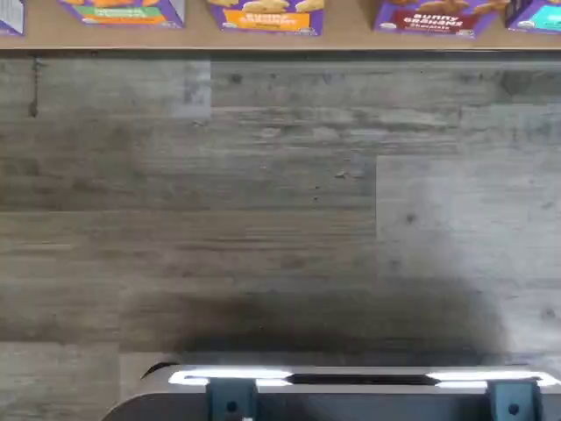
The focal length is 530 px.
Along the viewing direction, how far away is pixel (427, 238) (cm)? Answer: Around 78.5 cm
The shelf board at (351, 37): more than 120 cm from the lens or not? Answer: Nope
